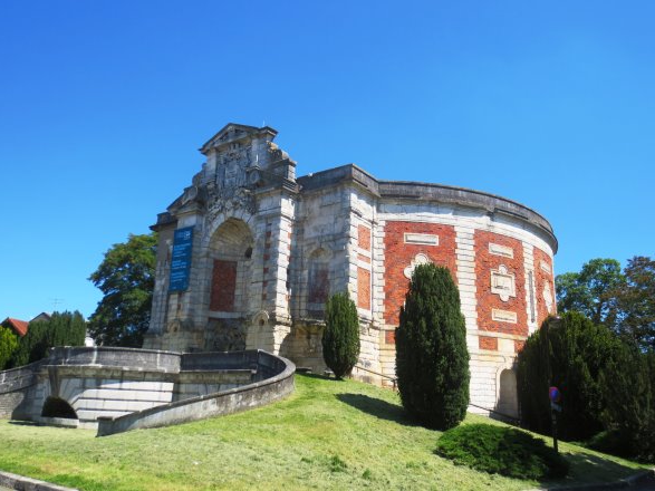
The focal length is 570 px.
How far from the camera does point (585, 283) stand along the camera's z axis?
156 feet

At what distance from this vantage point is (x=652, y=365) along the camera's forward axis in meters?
19.5

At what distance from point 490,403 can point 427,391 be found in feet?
34.8

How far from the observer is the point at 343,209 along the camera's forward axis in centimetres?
2595

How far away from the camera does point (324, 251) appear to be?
2620cm

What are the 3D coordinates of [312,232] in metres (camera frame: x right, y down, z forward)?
(-0.67, -0.60, 26.66)

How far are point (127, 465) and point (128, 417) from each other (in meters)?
4.00

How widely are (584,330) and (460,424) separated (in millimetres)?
8898

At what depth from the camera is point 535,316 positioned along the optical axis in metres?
30.0

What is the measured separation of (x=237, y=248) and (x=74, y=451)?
19365 mm

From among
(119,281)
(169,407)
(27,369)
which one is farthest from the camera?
(119,281)

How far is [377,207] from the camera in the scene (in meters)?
27.8

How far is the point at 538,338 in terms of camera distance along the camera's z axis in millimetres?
24878

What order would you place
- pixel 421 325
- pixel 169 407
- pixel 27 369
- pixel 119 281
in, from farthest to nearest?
pixel 119 281
pixel 27 369
pixel 421 325
pixel 169 407

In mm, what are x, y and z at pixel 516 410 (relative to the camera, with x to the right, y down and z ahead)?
(9155, 7988, 27816)

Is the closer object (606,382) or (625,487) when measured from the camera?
(625,487)

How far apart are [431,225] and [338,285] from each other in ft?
19.6

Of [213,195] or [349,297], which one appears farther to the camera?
[213,195]

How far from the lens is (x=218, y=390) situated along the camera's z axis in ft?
63.0

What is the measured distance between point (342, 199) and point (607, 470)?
48.7 feet

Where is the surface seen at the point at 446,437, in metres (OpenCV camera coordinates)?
(3.19, 5.15, 15.34)

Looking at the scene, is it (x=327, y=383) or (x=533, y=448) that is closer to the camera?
(x=533, y=448)

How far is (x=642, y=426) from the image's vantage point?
19.0m
